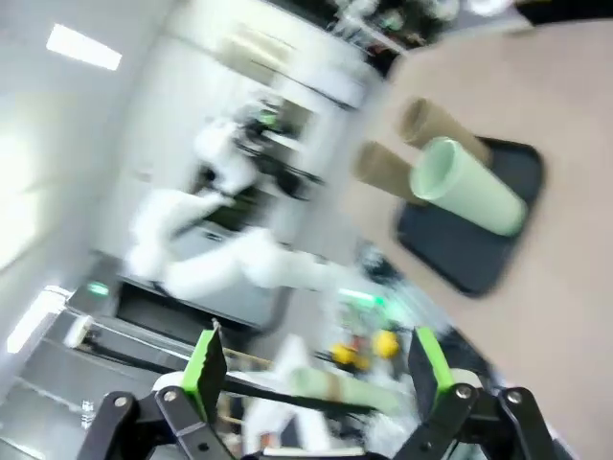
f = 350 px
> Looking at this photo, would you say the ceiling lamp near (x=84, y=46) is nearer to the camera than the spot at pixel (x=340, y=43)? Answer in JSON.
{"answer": true}
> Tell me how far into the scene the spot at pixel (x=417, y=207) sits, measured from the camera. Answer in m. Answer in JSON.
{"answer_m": 0.72}
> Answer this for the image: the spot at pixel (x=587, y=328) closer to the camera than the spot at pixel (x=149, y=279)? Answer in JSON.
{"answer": true}
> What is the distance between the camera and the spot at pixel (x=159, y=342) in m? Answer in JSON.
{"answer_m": 3.45}
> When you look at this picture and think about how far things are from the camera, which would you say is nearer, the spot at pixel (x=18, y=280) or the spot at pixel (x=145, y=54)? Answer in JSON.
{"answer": "spot at pixel (x=18, y=280)"}
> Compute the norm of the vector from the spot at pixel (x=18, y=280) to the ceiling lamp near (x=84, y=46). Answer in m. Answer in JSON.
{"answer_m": 2.07}
